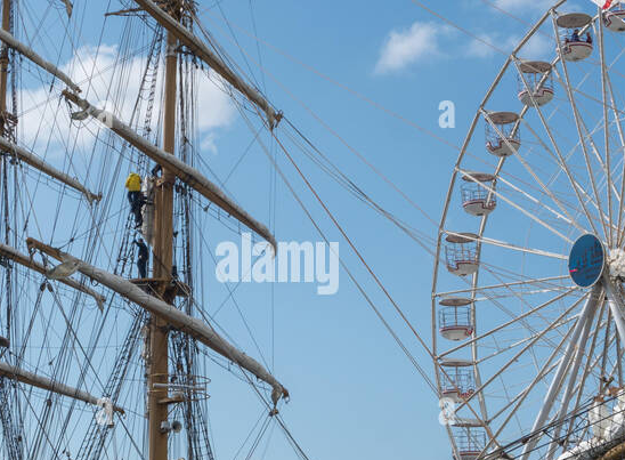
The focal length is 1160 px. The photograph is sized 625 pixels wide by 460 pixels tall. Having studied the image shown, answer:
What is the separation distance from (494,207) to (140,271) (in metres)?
13.2

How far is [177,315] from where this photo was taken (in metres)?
30.5

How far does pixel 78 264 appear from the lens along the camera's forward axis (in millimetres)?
31805

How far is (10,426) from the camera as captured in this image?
4234cm

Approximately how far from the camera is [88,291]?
36.5 metres

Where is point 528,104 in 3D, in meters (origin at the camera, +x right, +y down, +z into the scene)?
(7.07, -4.08, 38.84)

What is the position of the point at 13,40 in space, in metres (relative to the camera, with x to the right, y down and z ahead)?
(-11.78, -7.41, 46.03)

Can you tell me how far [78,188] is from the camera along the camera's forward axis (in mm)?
46238

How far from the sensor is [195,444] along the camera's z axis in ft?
100

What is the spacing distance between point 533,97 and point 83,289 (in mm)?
15736

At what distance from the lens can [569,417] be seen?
68.7 feet

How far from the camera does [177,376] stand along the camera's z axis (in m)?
30.8

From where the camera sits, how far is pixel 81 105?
113 ft

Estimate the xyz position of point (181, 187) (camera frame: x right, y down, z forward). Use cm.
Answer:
(-375, -119, 3333)
